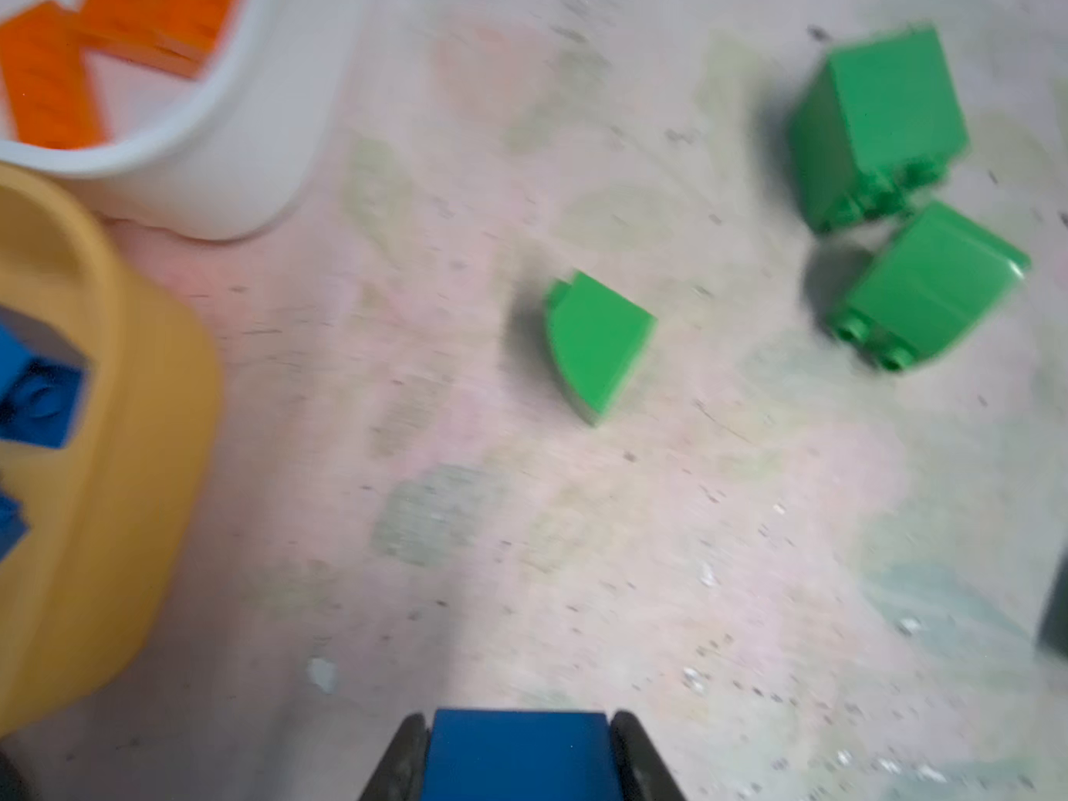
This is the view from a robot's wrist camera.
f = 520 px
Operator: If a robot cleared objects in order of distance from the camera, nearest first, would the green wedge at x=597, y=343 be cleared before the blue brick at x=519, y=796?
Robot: no
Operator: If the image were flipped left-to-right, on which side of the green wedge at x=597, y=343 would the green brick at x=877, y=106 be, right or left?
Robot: left
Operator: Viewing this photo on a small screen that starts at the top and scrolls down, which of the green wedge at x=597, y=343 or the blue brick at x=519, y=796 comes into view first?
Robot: the green wedge
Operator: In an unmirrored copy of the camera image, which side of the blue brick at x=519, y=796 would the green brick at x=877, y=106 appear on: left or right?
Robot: right
